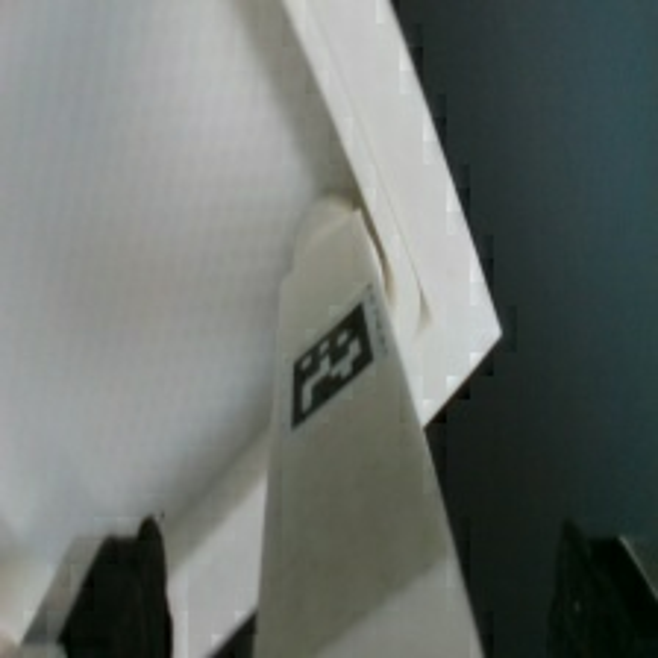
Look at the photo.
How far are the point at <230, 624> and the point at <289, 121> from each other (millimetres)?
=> They're about 118 mm apart.
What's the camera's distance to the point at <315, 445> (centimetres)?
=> I'd estimate 9.4 cm.
